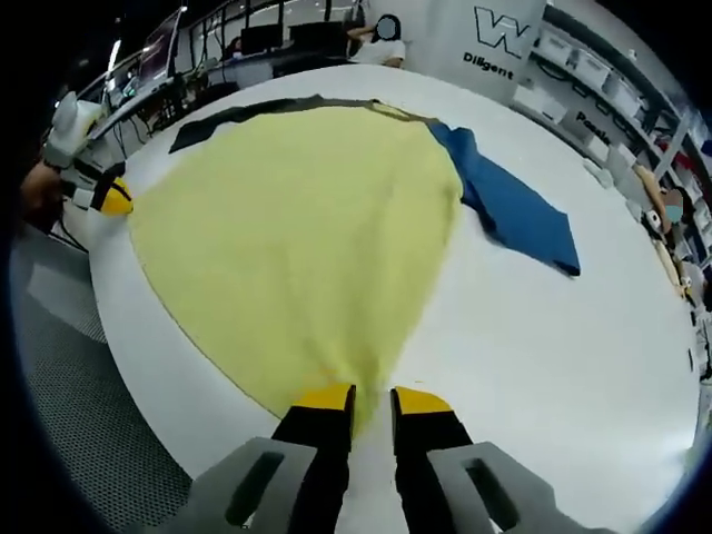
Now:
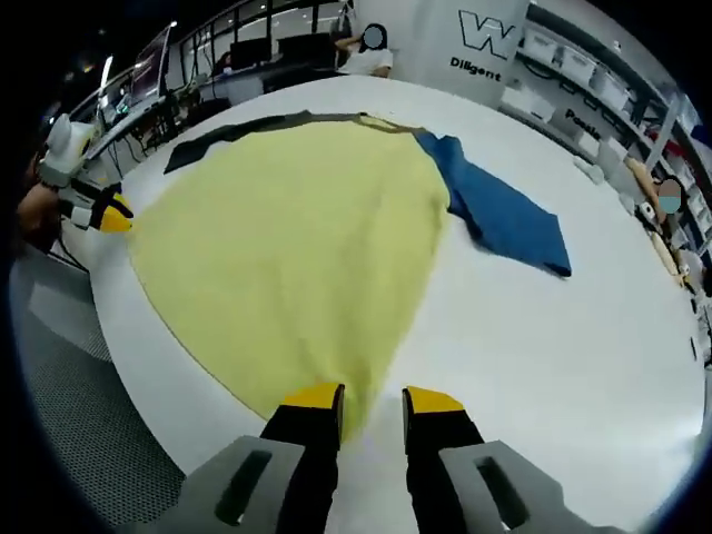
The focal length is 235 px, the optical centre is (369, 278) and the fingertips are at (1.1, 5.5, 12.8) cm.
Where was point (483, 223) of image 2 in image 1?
[496, 215]
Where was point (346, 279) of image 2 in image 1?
[356, 266]
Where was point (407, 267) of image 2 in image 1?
[419, 257]
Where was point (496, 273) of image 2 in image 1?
[507, 267]
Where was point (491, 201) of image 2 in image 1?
[503, 195]
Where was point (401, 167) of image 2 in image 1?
[413, 156]
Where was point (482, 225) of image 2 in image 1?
[495, 217]
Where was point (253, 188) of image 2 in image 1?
[261, 169]
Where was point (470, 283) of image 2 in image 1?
[481, 275]
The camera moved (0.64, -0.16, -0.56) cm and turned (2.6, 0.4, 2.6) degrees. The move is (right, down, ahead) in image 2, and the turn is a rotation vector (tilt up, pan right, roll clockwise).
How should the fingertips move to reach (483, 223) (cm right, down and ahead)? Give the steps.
Same point in image 1: (496, 215)
Lens distortion: too large to triangulate
Estimated depth ≈ 21.1 cm
Right of the camera ≈ 11.4 cm
Down from the camera ≈ -5.5 cm
Offset = (right, down, depth) - fingertips = (11.4, -5.5, 21.1) - (1.1, 5.5, 12.8) = (10.3, -11.0, 8.3) cm
If I closed now, would that point be between the fingertips? no
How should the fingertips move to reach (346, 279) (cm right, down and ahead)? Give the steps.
Same point in image 1: (356, 266)
Lens distortion: small
Without the rotation = (356, 266) rotated by (-2.6, -0.4, -2.6) degrees = (354, 277)
Shift in x = 354 - 346 = 8 px, too small to triangulate
Estimated depth ≈ 16.8 cm
Right of the camera = (x - centre x) × depth / focal length = (346 - 369) × 16.8 / 235 = -1.6 cm
Down from the camera = (y - centre y) × depth / focal length = (279 - 278) × 16.8 / 235 = 0.1 cm
Offset = (right, down, depth) - fingertips = (-1.6, 0.1, 16.8) - (1.1, 5.5, 12.8) = (-2.7, -5.4, 4.0) cm
If I closed now, would that point be between the fingertips? no
